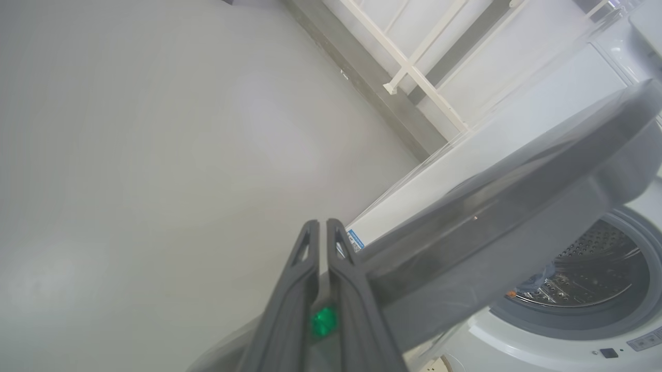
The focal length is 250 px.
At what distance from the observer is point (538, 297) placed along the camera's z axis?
51.9cm

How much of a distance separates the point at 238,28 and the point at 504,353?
5.192ft

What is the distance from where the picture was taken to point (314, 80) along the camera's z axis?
4.152ft

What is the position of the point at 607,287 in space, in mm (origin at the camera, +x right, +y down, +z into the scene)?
(489, 157, 427)

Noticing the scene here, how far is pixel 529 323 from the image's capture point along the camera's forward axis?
1.748ft

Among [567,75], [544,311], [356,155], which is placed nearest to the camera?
[567,75]

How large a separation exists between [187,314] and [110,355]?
0.141m

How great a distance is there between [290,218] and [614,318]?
755 mm

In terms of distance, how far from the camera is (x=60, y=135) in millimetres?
558

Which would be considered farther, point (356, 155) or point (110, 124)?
point (356, 155)

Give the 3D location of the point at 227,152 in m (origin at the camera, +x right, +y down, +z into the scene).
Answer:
(-0.344, -0.152, 0.805)

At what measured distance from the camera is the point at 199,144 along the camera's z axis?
77.0cm

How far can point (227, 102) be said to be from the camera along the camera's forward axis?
90.7 cm

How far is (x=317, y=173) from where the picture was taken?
955 millimetres

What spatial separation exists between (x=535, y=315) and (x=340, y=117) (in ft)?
3.325

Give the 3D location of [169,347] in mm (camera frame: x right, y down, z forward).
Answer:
(-332, 297, 489)

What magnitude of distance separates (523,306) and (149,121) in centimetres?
108.2

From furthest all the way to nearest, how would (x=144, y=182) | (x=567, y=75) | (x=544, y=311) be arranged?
(x=144, y=182) > (x=544, y=311) > (x=567, y=75)

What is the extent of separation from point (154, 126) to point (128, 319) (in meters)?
0.530

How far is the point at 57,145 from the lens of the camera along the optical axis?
1.803ft

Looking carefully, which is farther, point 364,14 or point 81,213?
point 364,14

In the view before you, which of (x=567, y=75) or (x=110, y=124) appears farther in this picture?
(x=110, y=124)

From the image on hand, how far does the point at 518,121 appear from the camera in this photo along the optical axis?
35.0cm
